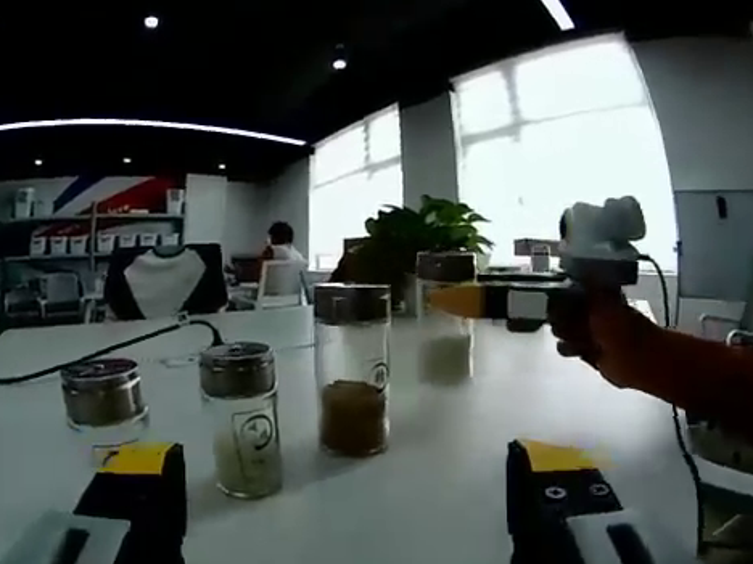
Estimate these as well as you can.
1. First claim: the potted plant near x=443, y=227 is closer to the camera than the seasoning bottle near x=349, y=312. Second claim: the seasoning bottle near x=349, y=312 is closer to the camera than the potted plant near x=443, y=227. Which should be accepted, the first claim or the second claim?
the second claim
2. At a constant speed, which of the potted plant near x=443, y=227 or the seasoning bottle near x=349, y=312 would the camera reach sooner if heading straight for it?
the seasoning bottle
